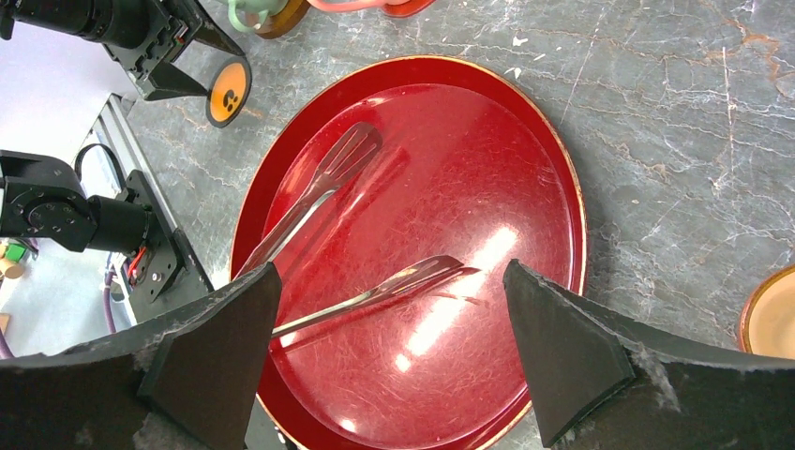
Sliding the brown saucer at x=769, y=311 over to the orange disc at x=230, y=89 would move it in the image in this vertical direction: up.
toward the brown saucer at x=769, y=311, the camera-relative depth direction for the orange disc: closer
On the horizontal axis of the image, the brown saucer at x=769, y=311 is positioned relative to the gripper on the right.
